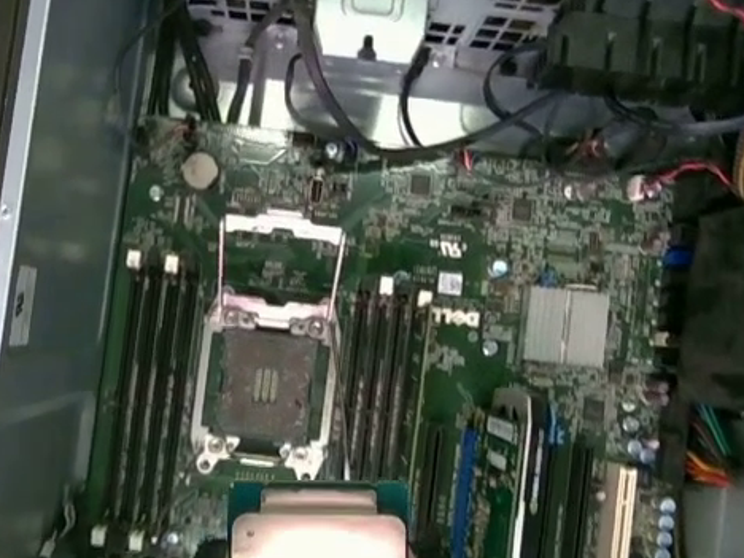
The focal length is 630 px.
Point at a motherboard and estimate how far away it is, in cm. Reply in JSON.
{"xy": [333, 313], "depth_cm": 34.8}
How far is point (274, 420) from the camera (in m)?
0.347
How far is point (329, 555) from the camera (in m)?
0.150
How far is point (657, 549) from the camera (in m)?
0.342
